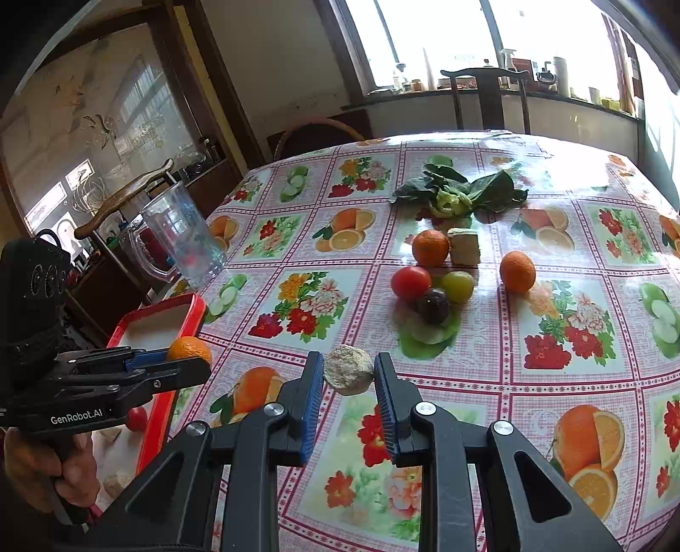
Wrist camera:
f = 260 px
Relative to the camera, the spot at [550, 316] sits at a depth of 164 millimetres.
Between the spot at [511, 359] and the spot at [192, 96], the one more in the foreground is the spot at [511, 359].
Taking depth into account, the spot at [496, 124] and the spot at [180, 271] are 1419 millimetres apart.
The z-distance from the camera to the spot at [180, 271] is 348 millimetres.
The camera is separated from the spot at [496, 124] by 944 millimetres.
From where the picture was taken, the spot at [391, 116] is about 1276 millimetres away.
Relative to the camera, the spot at [530, 191] sits at a depth of 261 millimetres.
Measured in 3D, the distance from the spot at [530, 191] to the spot at [550, 316] is 195 millimetres.
